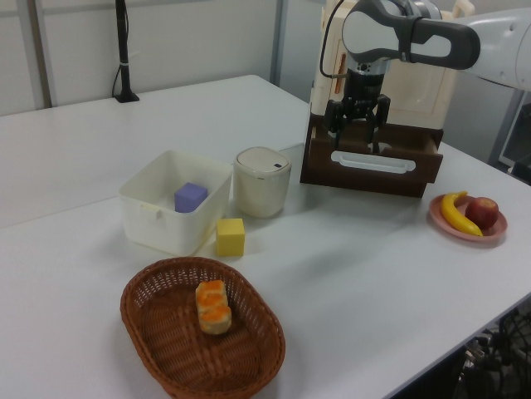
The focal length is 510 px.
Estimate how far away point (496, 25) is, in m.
0.679
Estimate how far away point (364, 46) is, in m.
0.820
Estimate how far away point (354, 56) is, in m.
0.853
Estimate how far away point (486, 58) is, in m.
0.691
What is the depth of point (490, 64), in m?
0.693
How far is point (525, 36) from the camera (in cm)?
65.5
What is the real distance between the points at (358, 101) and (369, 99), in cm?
3.1
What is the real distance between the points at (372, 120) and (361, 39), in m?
0.275
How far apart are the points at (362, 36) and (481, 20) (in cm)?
18.5
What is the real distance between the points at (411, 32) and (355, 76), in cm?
24.2
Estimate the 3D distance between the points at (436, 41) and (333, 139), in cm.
37.2
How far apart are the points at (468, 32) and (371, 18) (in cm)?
16.5
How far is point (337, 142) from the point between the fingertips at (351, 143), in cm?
4.8
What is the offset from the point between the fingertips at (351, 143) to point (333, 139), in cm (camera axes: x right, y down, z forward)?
-4.3, -0.5, -3.6
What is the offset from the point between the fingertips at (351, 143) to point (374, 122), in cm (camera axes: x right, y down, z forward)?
4.6, -4.2, -2.2
